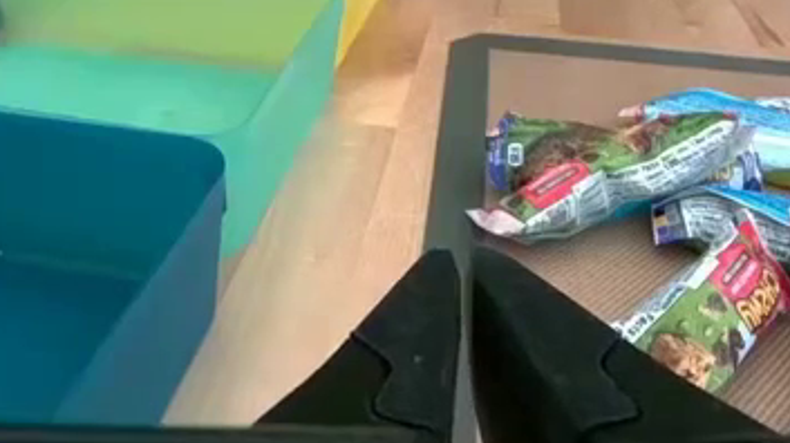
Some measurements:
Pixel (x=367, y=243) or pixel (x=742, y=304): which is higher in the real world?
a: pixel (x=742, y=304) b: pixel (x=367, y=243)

a

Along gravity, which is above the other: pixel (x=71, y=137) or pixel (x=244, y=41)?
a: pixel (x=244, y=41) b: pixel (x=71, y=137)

b

